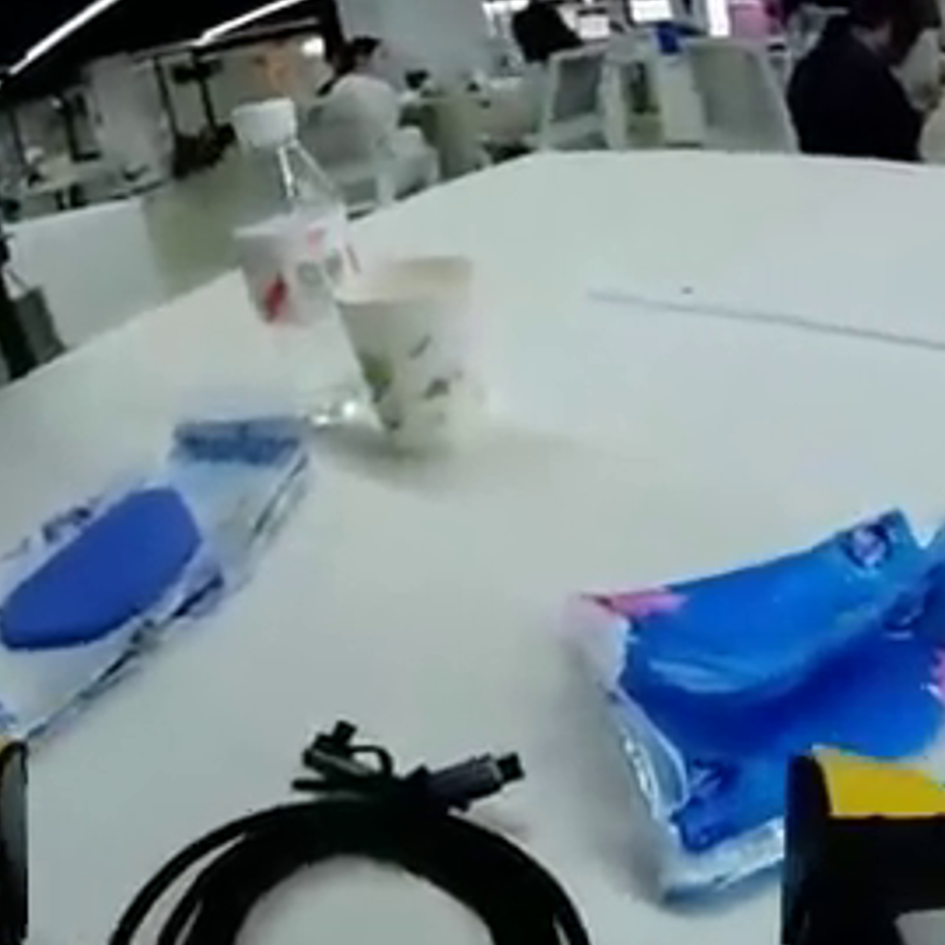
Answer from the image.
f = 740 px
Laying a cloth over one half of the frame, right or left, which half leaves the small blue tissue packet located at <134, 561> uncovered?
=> right
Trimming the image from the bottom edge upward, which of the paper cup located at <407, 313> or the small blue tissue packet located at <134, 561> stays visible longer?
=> the paper cup
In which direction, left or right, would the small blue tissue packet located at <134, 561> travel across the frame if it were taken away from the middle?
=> left
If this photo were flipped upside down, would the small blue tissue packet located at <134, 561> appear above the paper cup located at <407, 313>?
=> yes
